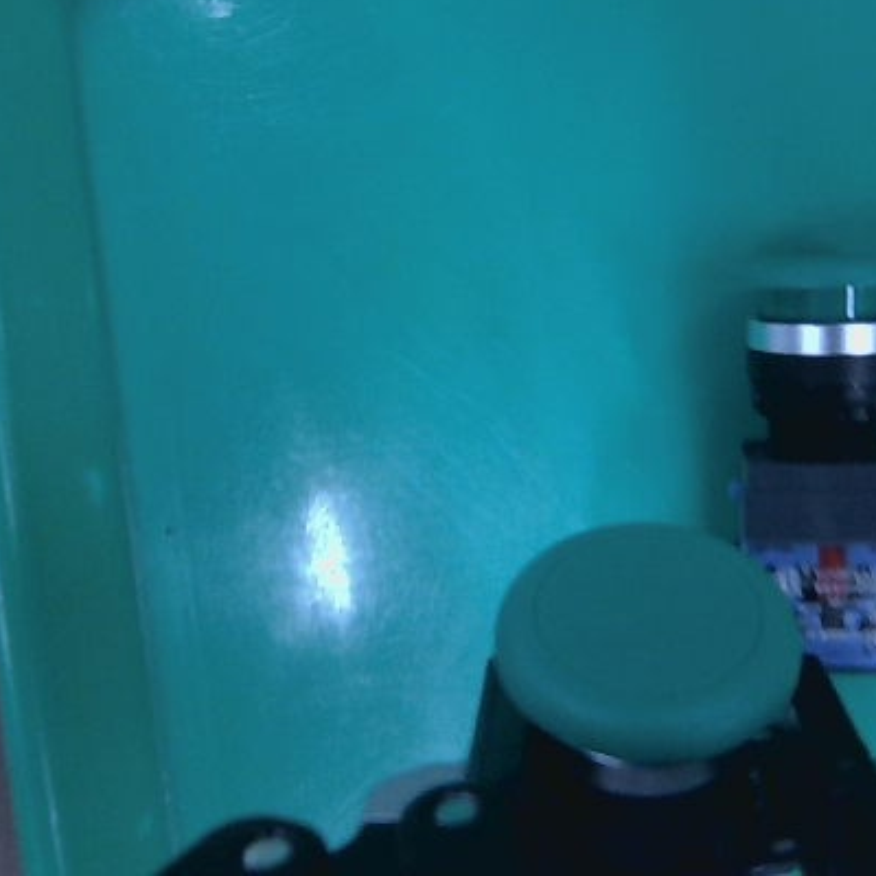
Describe the move, relative to the hand, that would put the fingertips at the green button at [644, 649]. Reply in plain English.
0.3 cm left, 2.2 cm up and 2.5 cm back to reach the green button at [644, 649].
